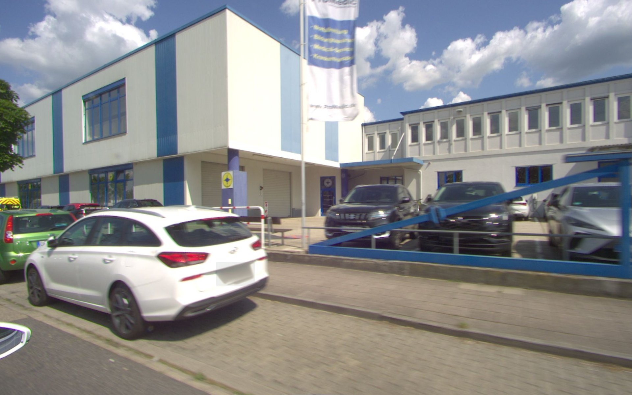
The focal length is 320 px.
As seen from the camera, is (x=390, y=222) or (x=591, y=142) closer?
(x=390, y=222)

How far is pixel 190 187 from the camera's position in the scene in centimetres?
1820

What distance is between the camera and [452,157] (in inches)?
906

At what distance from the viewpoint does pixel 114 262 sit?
3.87m

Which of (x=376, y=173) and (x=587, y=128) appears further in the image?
(x=376, y=173)

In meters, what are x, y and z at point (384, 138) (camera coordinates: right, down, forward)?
(6.54, -6.04, 31.06)

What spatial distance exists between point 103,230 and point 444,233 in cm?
562

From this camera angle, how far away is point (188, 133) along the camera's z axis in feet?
57.0

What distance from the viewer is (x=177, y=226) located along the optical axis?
12.5 feet

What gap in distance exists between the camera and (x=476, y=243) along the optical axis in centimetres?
603

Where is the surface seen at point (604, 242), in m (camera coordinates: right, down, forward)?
(4.60, 0.60, 5.16)

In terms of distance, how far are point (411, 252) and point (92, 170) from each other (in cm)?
2526

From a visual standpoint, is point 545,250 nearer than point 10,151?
Yes

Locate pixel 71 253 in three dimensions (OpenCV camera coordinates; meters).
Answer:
(-3.38, 0.66, 4.47)

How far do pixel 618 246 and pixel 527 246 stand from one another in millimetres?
3837

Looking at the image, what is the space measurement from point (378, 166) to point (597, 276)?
67.9 feet

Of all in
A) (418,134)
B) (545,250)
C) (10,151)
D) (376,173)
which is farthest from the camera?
(376,173)

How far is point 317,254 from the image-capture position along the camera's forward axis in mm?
7107

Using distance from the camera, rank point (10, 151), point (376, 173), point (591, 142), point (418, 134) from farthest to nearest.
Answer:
point (376, 173) → point (418, 134) → point (591, 142) → point (10, 151)

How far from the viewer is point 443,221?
574 cm

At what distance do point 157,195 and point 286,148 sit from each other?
8276 mm

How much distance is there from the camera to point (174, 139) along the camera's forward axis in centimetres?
1805

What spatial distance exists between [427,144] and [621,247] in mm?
20009
